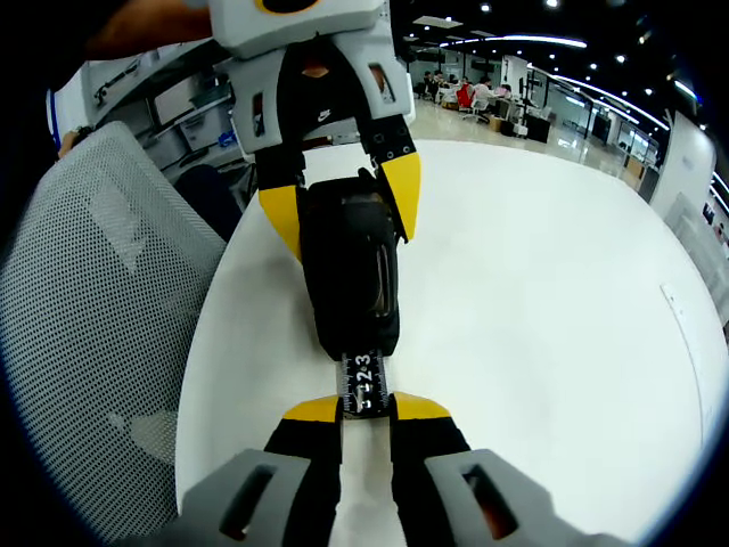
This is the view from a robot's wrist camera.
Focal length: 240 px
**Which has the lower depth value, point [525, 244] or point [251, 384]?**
Point [251, 384].

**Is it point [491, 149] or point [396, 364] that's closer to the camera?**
Point [396, 364].

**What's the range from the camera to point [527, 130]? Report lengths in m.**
2.920 m.

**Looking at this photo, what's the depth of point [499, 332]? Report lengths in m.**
0.145 m.

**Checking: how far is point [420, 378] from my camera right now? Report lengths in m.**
0.130 m.

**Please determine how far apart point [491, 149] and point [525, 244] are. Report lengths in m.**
0.330 m.

